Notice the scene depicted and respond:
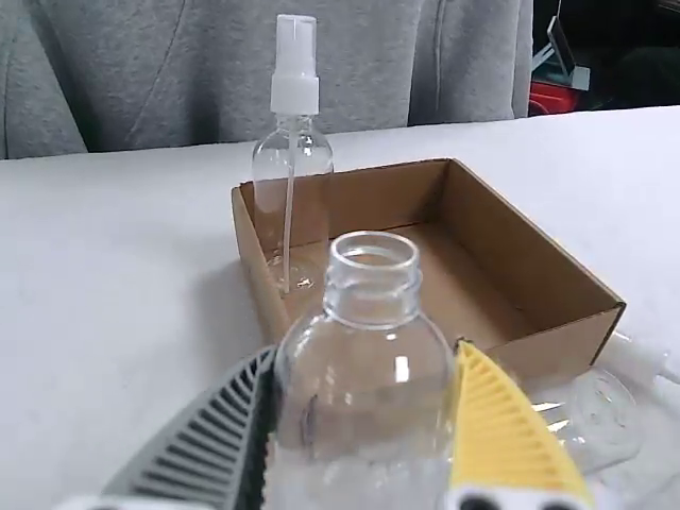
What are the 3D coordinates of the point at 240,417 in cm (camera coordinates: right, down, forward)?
(-1.9, 3.0, 9.1)

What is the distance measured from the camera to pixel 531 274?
28.3 centimetres

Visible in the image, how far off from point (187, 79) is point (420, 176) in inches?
10.08

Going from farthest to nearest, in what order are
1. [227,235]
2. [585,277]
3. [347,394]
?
[227,235] → [585,277] → [347,394]

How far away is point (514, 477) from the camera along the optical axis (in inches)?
3.06

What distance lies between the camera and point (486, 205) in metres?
0.31

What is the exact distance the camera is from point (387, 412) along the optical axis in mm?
94

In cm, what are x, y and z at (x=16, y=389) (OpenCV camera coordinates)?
(-16.5, 6.8, 24.4)

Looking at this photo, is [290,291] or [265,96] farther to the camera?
[265,96]

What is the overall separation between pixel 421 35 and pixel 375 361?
1.547 ft

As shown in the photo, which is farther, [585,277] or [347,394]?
[585,277]

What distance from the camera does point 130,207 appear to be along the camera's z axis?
1.225ft

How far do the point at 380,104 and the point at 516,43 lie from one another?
0.16m

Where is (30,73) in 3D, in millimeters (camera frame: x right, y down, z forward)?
(-270, -158, 415)

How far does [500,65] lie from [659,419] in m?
0.40

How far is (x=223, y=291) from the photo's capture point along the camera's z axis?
0.988ft

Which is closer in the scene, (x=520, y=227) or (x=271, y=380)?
(x=271, y=380)

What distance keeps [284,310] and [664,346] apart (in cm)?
20.2

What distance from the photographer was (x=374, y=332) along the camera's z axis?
0.10 m

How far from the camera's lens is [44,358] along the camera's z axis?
0.26 meters

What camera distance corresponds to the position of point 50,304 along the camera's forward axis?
29.2 cm

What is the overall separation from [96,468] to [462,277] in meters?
0.23

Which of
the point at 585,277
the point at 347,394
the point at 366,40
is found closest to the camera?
the point at 347,394
